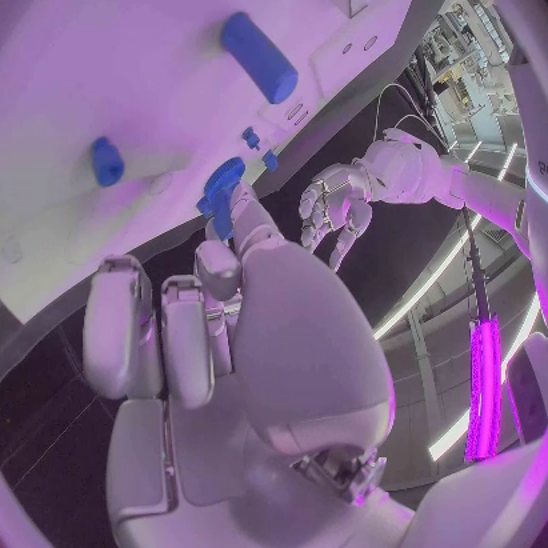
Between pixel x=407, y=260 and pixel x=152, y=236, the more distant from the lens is pixel x=407, y=260.
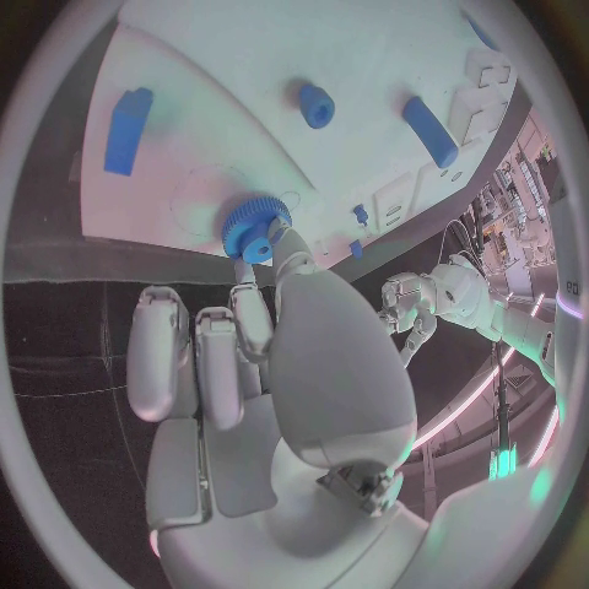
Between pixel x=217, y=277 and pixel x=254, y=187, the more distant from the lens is pixel x=217, y=277.
